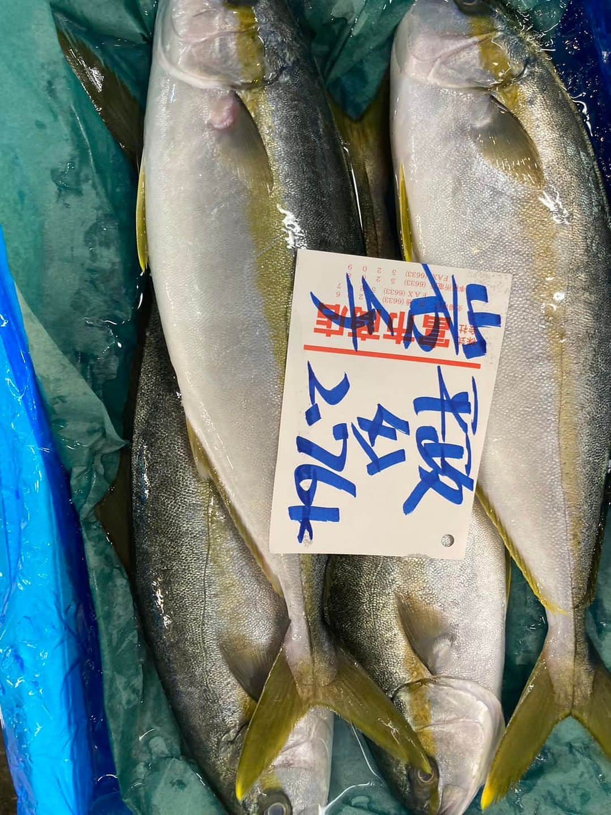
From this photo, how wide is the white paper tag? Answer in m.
0.096 metres.
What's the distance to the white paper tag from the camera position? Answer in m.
0.472 metres.
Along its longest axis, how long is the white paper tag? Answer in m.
0.138 metres.
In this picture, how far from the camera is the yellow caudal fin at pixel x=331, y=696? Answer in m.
0.465 metres.
